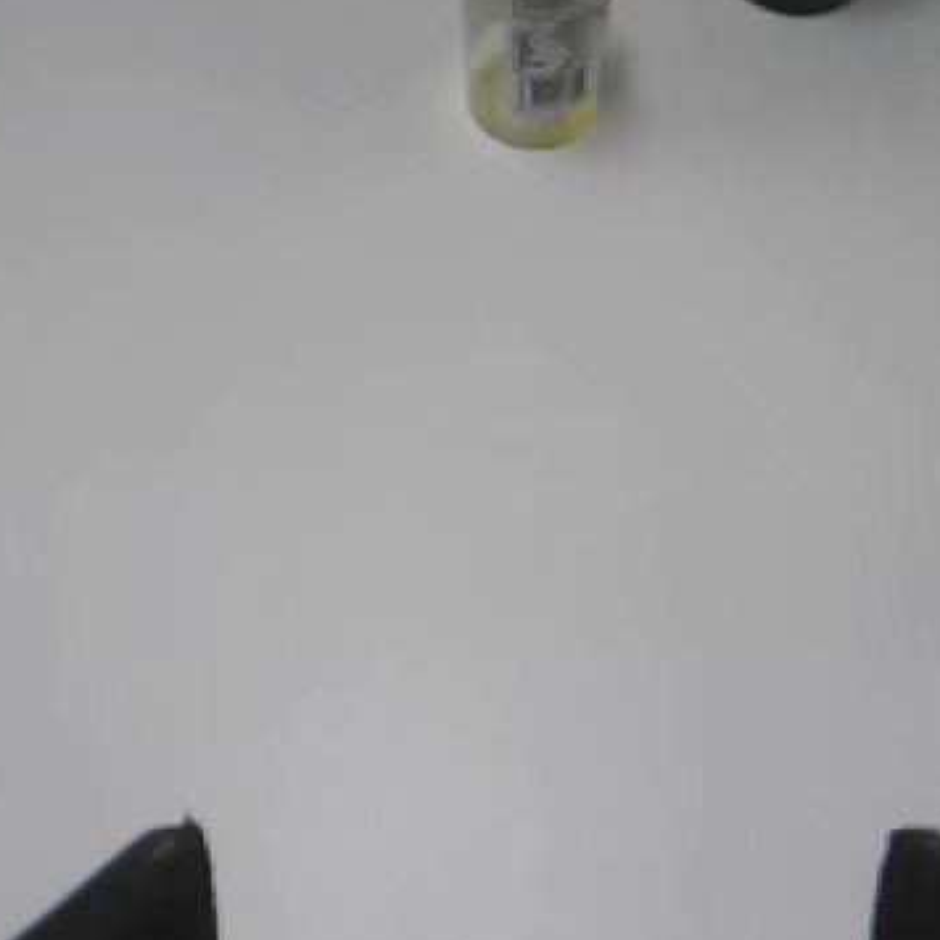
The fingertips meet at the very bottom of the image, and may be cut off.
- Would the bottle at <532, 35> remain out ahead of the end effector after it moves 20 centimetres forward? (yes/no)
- Yes.
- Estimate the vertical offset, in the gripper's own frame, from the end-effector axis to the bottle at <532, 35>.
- Up 9.2 centimetres.
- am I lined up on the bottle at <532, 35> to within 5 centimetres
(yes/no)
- No.
